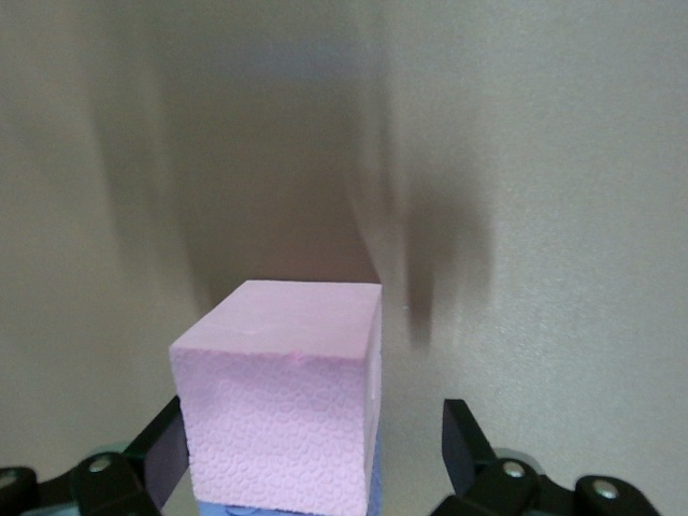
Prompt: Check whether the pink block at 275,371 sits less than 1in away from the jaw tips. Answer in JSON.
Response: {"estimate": false}

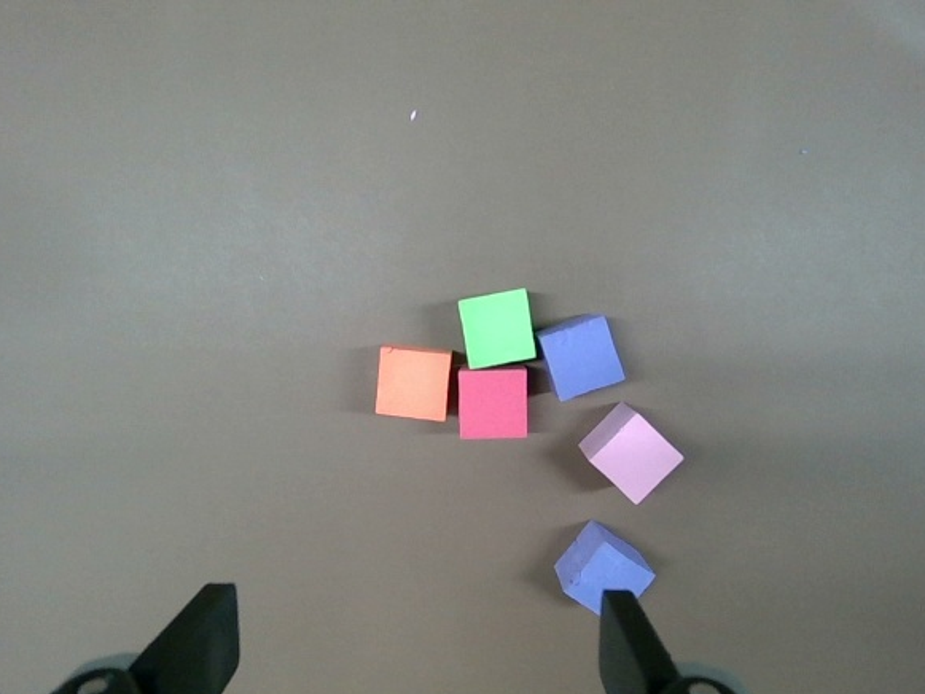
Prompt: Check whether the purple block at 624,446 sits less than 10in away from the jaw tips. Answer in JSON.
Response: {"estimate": false}

